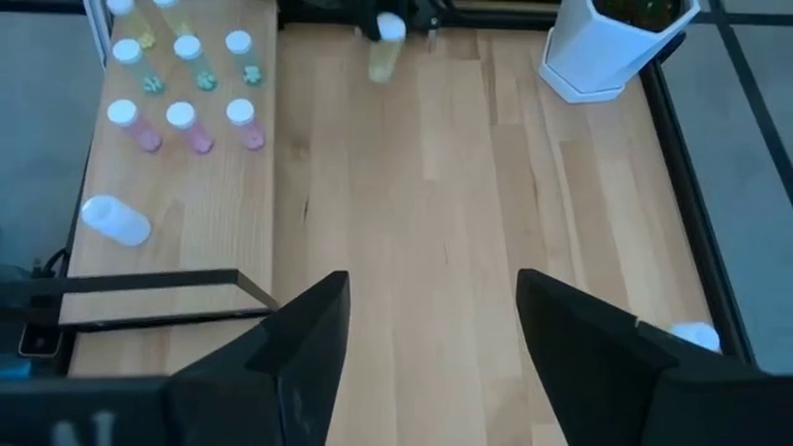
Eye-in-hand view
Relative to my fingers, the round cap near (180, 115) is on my left.
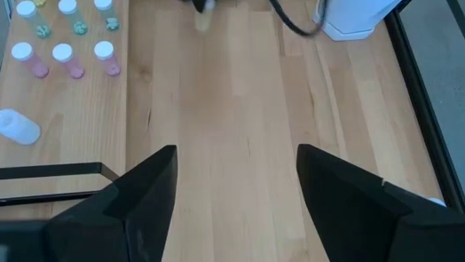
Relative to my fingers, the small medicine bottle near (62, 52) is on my left.
